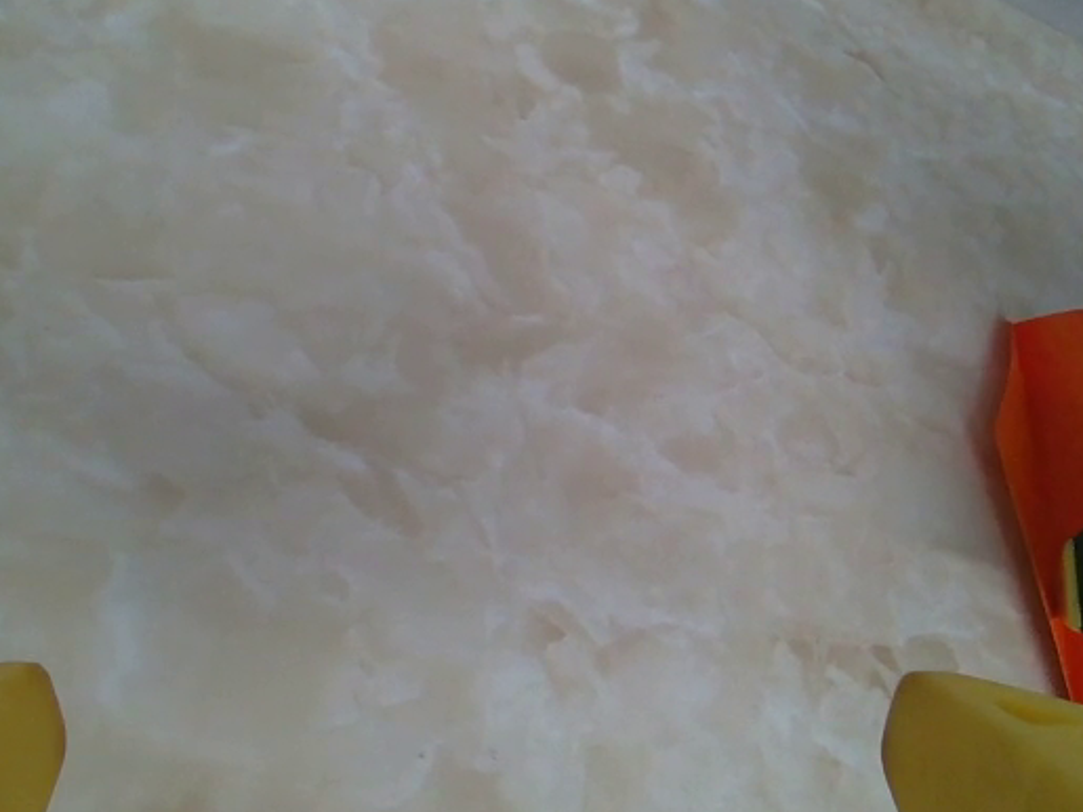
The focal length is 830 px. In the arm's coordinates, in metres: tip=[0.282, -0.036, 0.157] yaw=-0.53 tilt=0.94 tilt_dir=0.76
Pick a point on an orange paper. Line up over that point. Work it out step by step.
Orange paper: pixel (1075, 413)
Going straight down, the gripper lands at: (271, 754)
Error right in the image: about 0.306 m
Error up in the image: about 0.134 m
Image right, in the arm's axes = (cos(yaw), sin(yaw)) = (cos(-0.53), sin(-0.53)) = (0.863, -0.506)
Image up, in the arm's axes = (-sin(yaw), cos(yaw)) = (0.506, 0.863)
Move = error right * image right + error up * image up = 0.306 * (0.863, -0.506) + 0.134 * (0.506, 0.863) = (0.332, -0.039) m
Goal = tip + move = (0.282, -0.036) + (0.332, -0.039) = (0.614, -0.075) m
Distance to move = sqrt(0.332^2 + (-0.039)^2) = 0.334 m
Lined up to begin with (within 0.02 m)? 0.334 >= 0.02, so no
